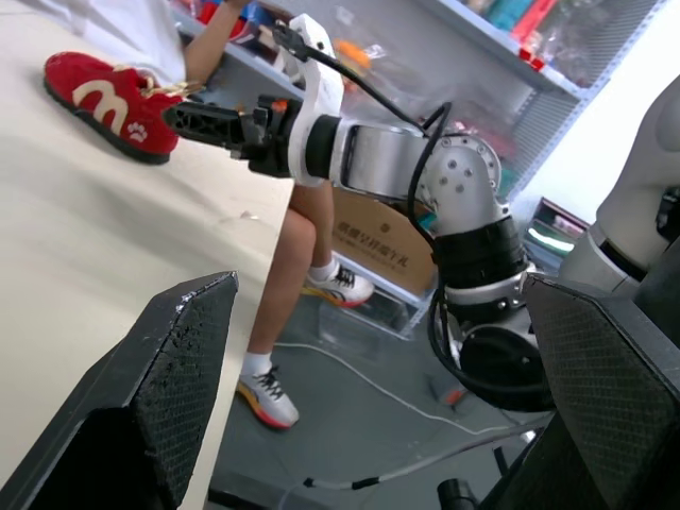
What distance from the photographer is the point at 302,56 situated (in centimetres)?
30.3

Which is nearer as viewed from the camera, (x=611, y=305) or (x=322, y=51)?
(x=611, y=305)

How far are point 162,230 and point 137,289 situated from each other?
7.7cm

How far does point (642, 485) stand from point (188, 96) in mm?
447

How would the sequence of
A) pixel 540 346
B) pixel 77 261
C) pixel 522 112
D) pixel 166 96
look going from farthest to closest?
pixel 522 112, pixel 166 96, pixel 77 261, pixel 540 346

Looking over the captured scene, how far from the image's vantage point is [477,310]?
0.30 m

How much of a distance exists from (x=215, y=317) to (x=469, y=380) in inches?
10.05

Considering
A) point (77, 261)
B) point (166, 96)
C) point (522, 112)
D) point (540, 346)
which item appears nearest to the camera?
point (540, 346)

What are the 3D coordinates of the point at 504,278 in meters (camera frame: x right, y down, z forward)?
(0.114, 0.017, 0.297)

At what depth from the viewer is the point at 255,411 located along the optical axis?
3.498 feet

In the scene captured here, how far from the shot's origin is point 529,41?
51.23 inches

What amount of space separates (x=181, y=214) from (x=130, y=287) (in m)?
0.11

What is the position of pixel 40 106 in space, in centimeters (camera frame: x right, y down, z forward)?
(-27.4, -13.5, 37.3)

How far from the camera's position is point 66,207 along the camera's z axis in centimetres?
28.9

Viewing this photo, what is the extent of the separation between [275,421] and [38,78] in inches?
34.81

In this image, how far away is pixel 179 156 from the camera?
446 millimetres

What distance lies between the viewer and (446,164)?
293 mm

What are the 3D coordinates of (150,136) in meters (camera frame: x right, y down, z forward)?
(-0.177, -0.109, 0.381)

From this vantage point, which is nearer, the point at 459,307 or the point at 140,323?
the point at 140,323

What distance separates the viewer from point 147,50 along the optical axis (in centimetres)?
87.5

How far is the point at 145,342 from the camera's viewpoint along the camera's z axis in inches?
2.59

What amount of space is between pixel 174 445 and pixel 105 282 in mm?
223
